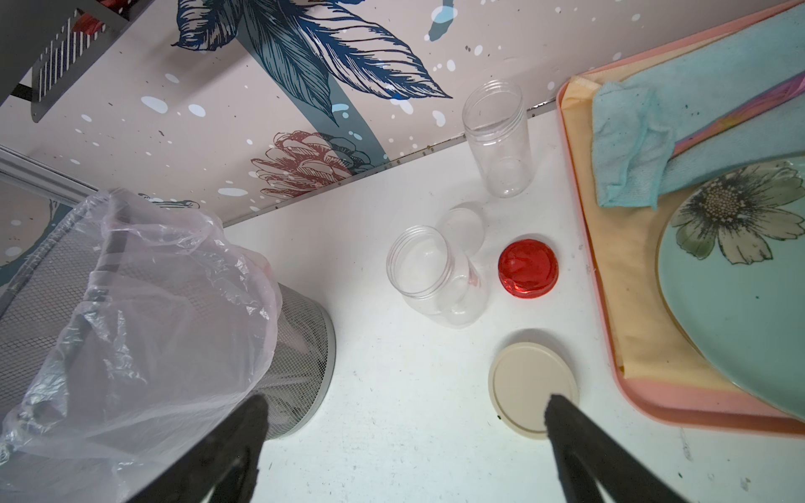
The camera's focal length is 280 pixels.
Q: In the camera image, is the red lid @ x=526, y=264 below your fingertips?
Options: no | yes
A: no
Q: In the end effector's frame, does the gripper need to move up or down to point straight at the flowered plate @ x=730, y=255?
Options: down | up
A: down
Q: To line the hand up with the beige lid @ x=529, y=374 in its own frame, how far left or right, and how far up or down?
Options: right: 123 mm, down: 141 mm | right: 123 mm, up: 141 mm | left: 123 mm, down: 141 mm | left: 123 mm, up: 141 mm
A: right: 123 mm, down: 141 mm
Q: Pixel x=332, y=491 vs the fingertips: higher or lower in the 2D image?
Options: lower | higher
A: lower
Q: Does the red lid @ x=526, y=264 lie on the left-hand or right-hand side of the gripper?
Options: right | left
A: right
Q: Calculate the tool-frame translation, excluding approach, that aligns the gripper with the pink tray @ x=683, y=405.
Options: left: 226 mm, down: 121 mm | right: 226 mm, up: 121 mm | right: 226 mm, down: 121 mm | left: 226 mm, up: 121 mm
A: right: 226 mm, down: 121 mm
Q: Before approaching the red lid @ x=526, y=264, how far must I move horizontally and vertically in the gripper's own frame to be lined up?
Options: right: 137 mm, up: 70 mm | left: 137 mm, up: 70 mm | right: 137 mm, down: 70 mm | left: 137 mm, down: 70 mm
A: right: 137 mm, down: 70 mm
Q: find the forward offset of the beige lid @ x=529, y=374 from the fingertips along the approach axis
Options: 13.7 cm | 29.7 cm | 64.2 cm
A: 13.7 cm
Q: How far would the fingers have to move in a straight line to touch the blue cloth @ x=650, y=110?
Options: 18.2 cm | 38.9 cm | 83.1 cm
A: 38.9 cm
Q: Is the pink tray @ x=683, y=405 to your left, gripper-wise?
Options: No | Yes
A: No
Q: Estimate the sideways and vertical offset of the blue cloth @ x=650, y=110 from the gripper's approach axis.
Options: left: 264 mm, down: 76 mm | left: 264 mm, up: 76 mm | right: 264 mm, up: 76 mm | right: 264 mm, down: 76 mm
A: right: 264 mm, up: 76 mm
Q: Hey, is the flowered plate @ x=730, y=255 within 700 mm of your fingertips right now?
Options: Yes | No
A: Yes
